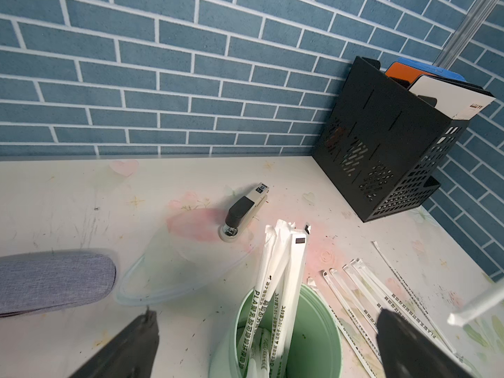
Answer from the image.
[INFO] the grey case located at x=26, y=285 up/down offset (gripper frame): down: 5.4 inches
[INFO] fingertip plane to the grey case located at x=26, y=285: 5.3 inches
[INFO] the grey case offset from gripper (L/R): left: 11.2 inches
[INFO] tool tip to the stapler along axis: 11.8 inches
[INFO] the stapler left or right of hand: left
